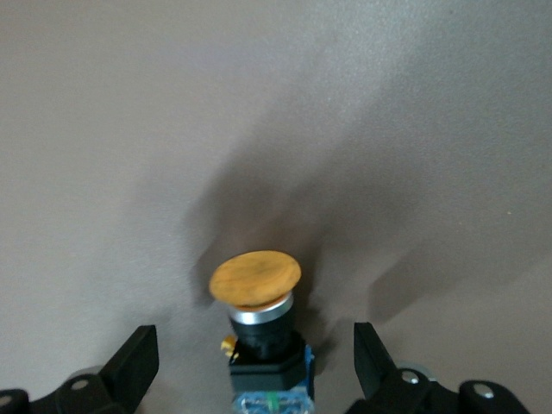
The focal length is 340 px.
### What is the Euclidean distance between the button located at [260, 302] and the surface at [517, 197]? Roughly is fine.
Roughly 12 centimetres

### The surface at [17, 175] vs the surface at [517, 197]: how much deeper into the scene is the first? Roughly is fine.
Roughly 3 centimetres

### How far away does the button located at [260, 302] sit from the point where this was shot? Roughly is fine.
Roughly 13 centimetres

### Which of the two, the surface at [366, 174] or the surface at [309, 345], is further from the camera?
The surface at [309, 345]

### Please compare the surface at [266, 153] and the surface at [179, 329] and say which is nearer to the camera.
The surface at [266, 153]

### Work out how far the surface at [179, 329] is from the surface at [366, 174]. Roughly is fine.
Roughly 12 centimetres

